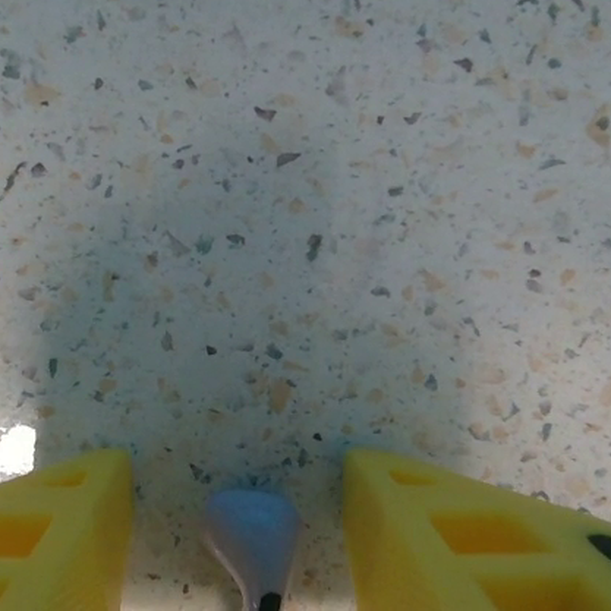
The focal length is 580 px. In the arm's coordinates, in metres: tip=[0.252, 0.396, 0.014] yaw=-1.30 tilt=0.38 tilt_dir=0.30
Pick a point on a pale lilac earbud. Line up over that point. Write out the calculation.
Pale lilac earbud: at (254, 528)
Going straight down, the gripper lands at: (236, 478)
Error right in the image ≈ 0.003 m
Error up in the image ≈ -0.006 m
Image right, in the arm's axes = (cos(yaw), sin(yaw)) = (cos(-1.30), sin(-1.30)) = (0.267, -0.964)
Image up, in the arm's axes = (-sin(yaw), cos(yaw)) = (0.964, 0.267)
Move = error right × image right + error up × image up = 0.003 × (0.267, -0.964) + (-0.006) × (0.964, 0.267) = (-0.005, -0.004) m
New position = tip + move = (0.252, 0.396) + (-0.005, -0.004) = (0.247, 0.392) m
Distance to move = √((-0.005)² + (-0.004)²) = 0.006 m
Already lined up (within 0.02 m)? 0.006 < 0.02, so yes
